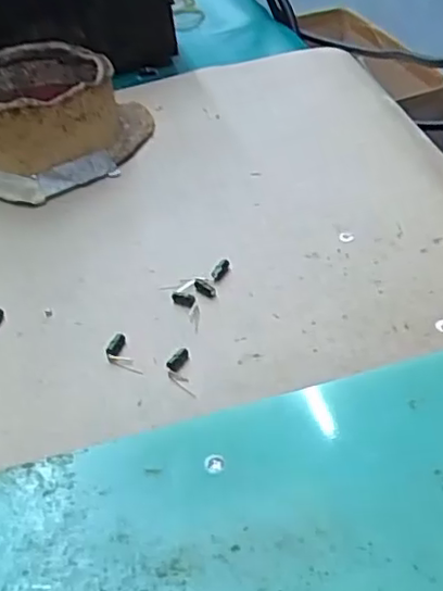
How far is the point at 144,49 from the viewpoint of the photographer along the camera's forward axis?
0.41m

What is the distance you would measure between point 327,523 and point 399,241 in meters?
0.15

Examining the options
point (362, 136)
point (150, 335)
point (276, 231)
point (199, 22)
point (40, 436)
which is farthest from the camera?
point (199, 22)

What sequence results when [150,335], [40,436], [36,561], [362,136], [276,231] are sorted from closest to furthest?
[36,561] → [40,436] → [150,335] → [276,231] → [362,136]

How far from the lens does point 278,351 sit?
239 millimetres

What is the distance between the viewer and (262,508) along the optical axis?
0.15 m

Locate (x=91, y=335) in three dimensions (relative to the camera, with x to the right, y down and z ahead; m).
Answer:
(-0.048, 0.015, 0.255)

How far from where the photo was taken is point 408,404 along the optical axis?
0.18m

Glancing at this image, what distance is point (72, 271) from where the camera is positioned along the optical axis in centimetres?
28.4

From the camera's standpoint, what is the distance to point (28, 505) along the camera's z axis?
0.502 feet

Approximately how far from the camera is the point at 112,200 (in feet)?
1.05

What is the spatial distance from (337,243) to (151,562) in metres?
0.17

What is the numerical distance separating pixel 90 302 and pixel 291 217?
0.306 ft

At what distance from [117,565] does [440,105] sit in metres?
1.14

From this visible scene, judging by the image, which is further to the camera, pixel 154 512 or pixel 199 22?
pixel 199 22

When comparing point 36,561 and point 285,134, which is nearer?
point 36,561

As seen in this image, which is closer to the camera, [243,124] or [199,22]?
[243,124]

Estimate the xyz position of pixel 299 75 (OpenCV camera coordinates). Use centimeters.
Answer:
(4.5, -12.8, 39.4)

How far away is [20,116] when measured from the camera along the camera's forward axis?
308mm

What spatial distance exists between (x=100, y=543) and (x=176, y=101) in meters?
0.29

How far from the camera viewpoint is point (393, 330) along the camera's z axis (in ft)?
0.79

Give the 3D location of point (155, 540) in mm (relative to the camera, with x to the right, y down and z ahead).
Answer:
(-14, 53, 148)

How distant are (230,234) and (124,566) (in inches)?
6.74
